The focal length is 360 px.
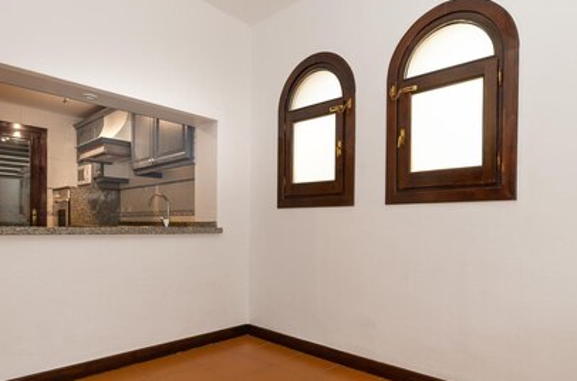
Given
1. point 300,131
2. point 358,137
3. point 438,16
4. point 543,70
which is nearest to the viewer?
point 543,70

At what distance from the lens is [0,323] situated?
2.19 meters

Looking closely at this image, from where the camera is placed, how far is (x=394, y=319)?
2340mm

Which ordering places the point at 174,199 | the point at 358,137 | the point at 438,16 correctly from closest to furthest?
the point at 438,16 → the point at 358,137 → the point at 174,199

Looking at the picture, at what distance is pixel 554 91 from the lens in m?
1.78

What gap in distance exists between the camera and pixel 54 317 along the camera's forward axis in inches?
93.6

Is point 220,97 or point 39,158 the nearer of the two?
point 220,97

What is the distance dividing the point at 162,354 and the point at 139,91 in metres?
2.06

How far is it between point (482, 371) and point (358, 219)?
1.23 m

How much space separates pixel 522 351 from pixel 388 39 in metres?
2.14

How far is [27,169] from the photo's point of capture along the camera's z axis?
507 centimetres

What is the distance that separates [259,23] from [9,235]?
8.83ft

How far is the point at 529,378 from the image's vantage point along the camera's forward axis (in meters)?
1.76

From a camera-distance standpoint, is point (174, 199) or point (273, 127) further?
point (174, 199)

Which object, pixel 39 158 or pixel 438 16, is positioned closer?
pixel 438 16

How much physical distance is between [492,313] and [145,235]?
248 cm

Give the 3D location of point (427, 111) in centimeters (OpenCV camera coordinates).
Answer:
(92, -51, 231)

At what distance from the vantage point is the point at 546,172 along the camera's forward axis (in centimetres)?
178

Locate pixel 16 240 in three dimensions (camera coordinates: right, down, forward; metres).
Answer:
(-1.65, 0.32, 2.29)

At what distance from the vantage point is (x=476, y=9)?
207cm

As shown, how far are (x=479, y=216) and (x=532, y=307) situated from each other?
0.55 metres

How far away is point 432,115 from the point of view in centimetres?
228

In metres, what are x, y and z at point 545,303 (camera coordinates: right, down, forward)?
(1.35, 0.59, 1.74)
